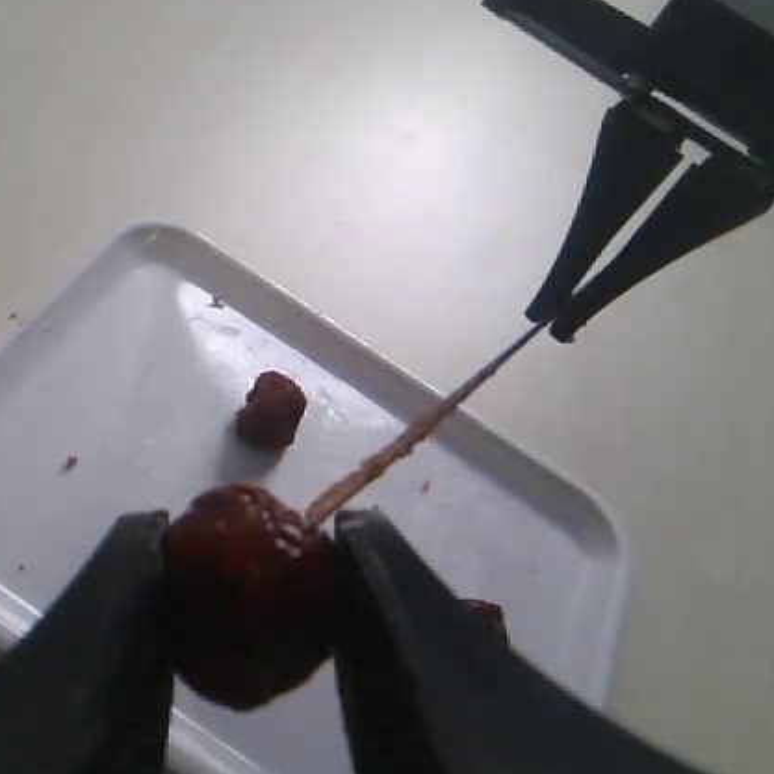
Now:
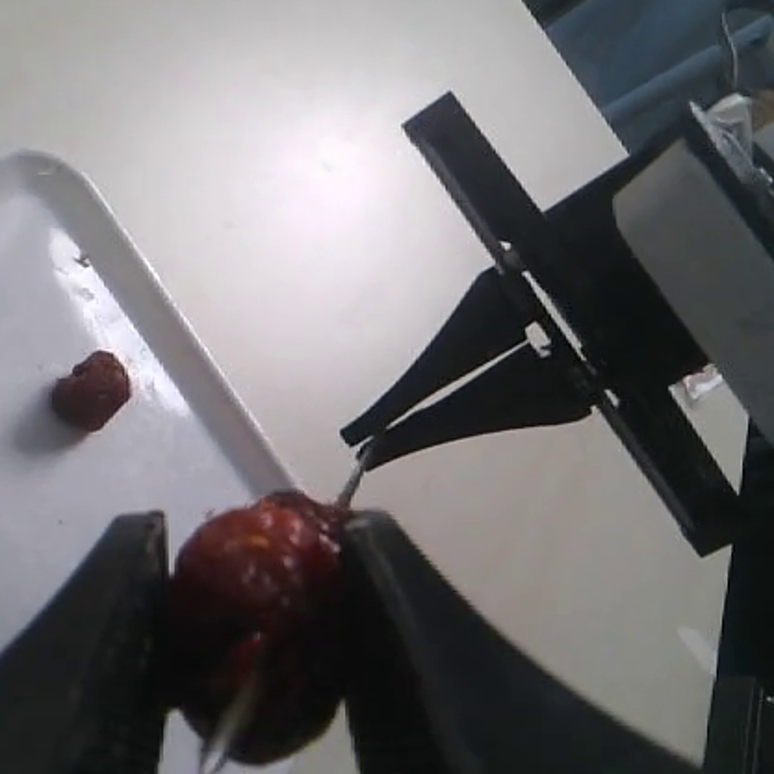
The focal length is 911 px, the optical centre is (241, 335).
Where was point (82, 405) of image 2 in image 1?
[267, 427]
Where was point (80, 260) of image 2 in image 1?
[215, 304]
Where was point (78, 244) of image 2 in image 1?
[207, 289]
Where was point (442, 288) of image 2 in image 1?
[564, 203]
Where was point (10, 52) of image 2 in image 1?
[86, 152]
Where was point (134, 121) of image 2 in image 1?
[213, 167]
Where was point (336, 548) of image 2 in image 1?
on the gripper
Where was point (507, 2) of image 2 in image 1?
out of view
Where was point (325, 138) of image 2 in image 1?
[392, 112]
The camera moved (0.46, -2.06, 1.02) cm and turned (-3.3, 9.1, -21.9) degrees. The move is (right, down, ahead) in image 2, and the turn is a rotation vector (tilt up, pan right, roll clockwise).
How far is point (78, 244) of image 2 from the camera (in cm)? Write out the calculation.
Same point in image 1: (207, 289)
Lens distortion: small
Without the rotation = (207, 289) rotated by (3.3, -9.1, 21.9) degrees = (93, 199)
Shift in y = 199 − 244 = -45 px
Pixels from centre = 199 − 335 = -136 px
Depth = (focal length × move down − pixels from centre × move ahead) ÷ shift = (911 × (-2.06) − (-136) × 1.02) ÷ (-45) = (-1876.66 − (-138.72)) ÷ (-45) = -1737.94 ÷ (-45) = 38.6 cm
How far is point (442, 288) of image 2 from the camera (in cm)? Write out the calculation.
Same point in image 1: (564, 203)
Lens distortion: small
Without the rotation = (564, 203) rotated by (3.3, -9.1, 21.9) degrees = (447, 256)
Shift in y = 256 − 288 = -32 px
Pixels from centre = 256 − 335 = -79 px
Depth = (focal length × move down − pixels from centre × move ahead) ÷ shift = (911 × (-2.06) − (-79) × 1.02) ÷ (-32) = (-1876.66 − (-80.58)) ÷ (-32) = -1796.08 ÷ (-32) = 56.1 cm
